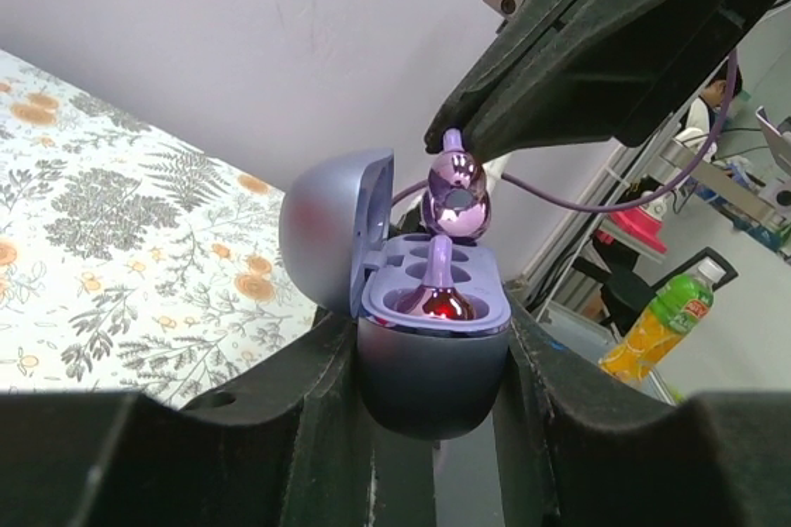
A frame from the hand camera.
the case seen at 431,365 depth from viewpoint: 9 centimeters.
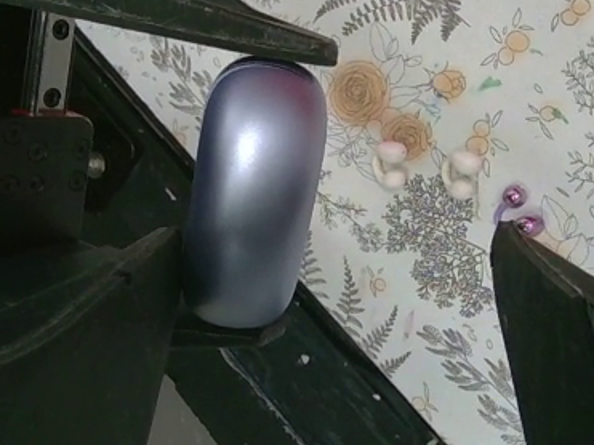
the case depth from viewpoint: 14 centimeters.
